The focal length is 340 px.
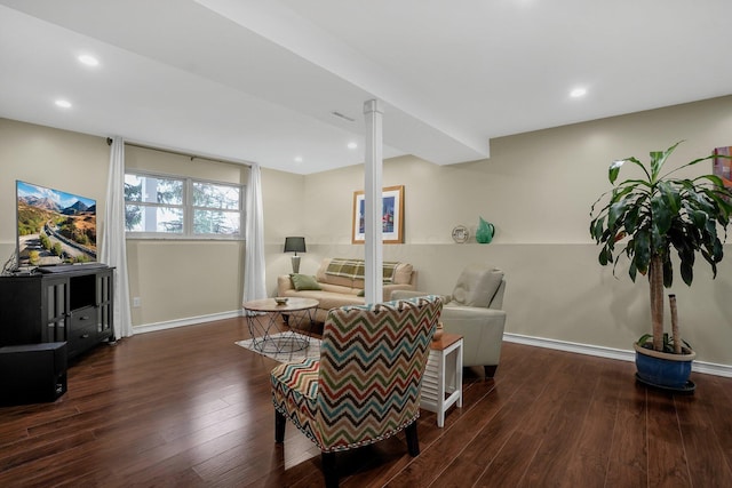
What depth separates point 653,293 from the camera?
287cm

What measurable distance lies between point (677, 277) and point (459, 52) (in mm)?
3001

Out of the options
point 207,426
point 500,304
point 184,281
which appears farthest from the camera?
point 184,281

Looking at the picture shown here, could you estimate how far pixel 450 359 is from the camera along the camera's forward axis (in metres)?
2.58

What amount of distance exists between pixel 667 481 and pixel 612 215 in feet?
6.10

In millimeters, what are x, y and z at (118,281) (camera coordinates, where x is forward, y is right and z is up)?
(4250, -3093, -471)

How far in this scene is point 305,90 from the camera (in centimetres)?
261

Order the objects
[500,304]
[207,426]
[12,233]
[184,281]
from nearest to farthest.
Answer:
[207,426] → [500,304] → [12,233] → [184,281]

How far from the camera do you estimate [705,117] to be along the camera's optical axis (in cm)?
323

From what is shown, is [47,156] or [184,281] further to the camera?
[184,281]

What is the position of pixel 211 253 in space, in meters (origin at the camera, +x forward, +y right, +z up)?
(5.30, -2.41, -0.14)

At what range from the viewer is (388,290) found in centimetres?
457

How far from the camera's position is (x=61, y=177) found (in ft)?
13.1

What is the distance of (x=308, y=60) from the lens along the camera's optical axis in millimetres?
2184

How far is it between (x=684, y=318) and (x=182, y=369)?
15.7 feet

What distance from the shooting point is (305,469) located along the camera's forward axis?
1766mm

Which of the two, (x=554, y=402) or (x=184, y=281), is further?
(x=184, y=281)

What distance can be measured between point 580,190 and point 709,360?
1968 millimetres

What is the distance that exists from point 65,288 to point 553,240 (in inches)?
201

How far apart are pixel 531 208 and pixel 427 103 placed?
1.89m

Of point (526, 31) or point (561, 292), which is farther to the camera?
point (561, 292)

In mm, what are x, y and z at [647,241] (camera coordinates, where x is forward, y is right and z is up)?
(2668, 2211, 18)

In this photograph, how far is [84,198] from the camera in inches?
155
